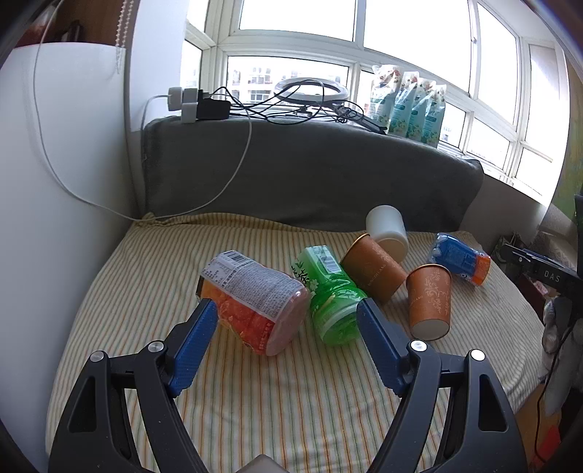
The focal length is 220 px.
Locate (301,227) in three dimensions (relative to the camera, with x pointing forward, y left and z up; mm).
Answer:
(451, -27, 30)

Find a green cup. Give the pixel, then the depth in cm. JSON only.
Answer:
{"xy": [328, 295], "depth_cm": 21.8}

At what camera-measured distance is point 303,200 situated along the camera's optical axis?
0.432m

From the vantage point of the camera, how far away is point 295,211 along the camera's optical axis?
0.440 metres

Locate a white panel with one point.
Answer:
[51,184]

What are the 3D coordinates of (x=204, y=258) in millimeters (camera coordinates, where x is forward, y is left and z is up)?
(325, 127, -25)

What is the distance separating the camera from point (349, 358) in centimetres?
21.2

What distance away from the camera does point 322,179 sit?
413mm

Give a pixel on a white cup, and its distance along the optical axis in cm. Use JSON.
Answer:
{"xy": [388, 233], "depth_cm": 31.5}

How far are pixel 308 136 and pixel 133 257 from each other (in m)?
0.365

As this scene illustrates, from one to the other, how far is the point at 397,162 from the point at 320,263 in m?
0.306

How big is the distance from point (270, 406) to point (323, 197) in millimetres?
370

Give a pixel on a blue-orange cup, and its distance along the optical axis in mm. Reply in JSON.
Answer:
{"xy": [460, 258], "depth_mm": 305}

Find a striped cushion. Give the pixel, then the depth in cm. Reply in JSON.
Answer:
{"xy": [291, 399], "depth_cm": 17.1}

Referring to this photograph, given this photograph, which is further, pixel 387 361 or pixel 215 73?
pixel 215 73

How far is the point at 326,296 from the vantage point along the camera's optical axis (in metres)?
0.218

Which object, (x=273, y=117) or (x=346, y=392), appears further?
(x=273, y=117)

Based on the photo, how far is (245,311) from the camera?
17.9 centimetres

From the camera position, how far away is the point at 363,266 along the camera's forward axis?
0.899ft

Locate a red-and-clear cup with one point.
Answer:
(250, 302)

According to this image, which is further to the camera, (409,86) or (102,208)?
(409,86)

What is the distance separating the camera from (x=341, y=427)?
147mm

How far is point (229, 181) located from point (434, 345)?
418 millimetres
